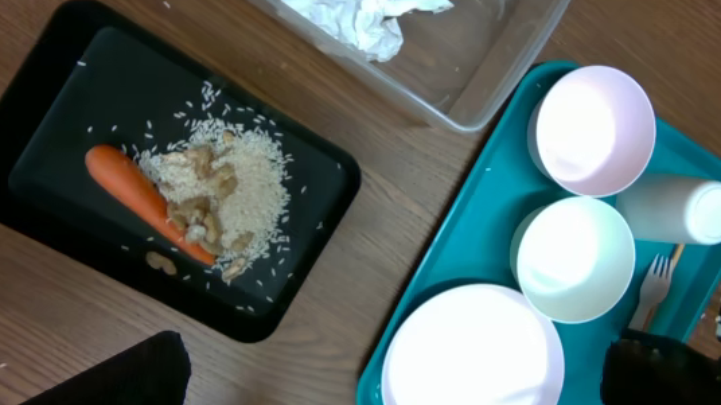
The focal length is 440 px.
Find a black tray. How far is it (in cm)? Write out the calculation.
Position in the image: (104, 78)
Opposite edges: (102, 271), (220, 76)
Size in pixels = sqrt((220 - 102)**2 + (271 - 76)**2) = 228 px
Actual size ~ 20.0 cm
Depth = focal length * actual size / size in pixels = 440 * 20.0 / 228 = 38.6 cm
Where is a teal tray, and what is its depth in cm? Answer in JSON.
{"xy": [507, 189], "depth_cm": 44.0}
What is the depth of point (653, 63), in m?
0.458
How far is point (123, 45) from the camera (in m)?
0.371
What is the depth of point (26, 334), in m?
0.378
